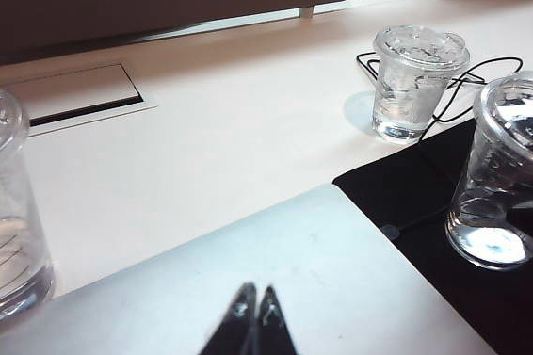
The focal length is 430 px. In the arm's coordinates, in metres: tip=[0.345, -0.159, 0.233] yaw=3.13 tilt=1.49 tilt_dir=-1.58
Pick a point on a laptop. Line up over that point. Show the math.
Laptop: at (301, 280)
Spot straight below the gripper: below the picture
Gap right in the picture ≈ 0.017 m
Gap up in the picture ≈ 0.138 m
Picture right, in the arm's axes = (cos(yaw), sin(yaw)) = (cos(3.13), sin(3.13)) = (-1.000, 0.012)
Picture up, in the arm's axes = (-sin(yaw), cos(yaw)) = (-0.012, -1.000)
Move = gap right × picture right + gap up × picture up = 0.017 × (-1.000, 0.012) + 0.138 × (-0.012, -1.000) = (-0.019, -0.138) m
Goal = tip + move = (0.345, -0.159) + (-0.019, -0.138) = (0.326, -0.297) m
Distance to move = √((-0.019)² + (-0.138)²) = 0.139 m
Lined up already (within 0.02 m)? 0.139 ≥ 0.02, so no
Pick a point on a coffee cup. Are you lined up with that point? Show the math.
Coffee cup: at (524, 157)
Spot straight below the gripper: below the picture
Gap right in the picture ≈ 0.140 m
Gap up in the picture ≈ 0.142 m
Picture right, in the arm's axes = (cos(yaw), sin(yaw)) = (cos(3.13), sin(3.13)) = (-1.000, 0.012)
Picture up, in the arm's axes = (-sin(yaw), cos(yaw)) = (-0.012, -1.000)
Move = gap right × picture right + gap up × picture up = 0.140 × (-1.000, 0.012) + 0.142 × (-0.012, -1.000) = (-0.142, -0.140) m
Goal = tip + move = (0.345, -0.159) + (-0.142, -0.140) = (0.203, -0.299) m
Distance to move = √((-0.142)² + (-0.140)²) = 0.199 m
Lined up (within 0.02 m)? 0.199 ≥ 0.02, so no
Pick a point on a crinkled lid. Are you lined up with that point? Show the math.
Crinkled lid: at (420, 46)
Spot straight below the gripper: below the picture
Gap right in the picture ≈ 0.130 m
Gap up in the picture ≈ 0.353 m
Picture right, in the arm's axes = (cos(yaw), sin(yaw)) = (cos(3.13), sin(3.13)) = (-1.000, 0.012)
Picture up, in the arm's axes = (-sin(yaw), cos(yaw)) = (-0.012, -1.000)
Move = gap right × picture right + gap up × picture up = 0.130 × (-1.000, 0.012) + 0.353 × (-0.012, -1.000) = (-0.134, -0.351) m
Goal = tip + move = (0.345, -0.159) + (-0.134, -0.351) = (0.211, -0.510) m
Distance to move = √((-0.134)² + (-0.351)²) = 0.376 m
Lined up (within 0.02 m)? 0.376 ≥ 0.02, so no
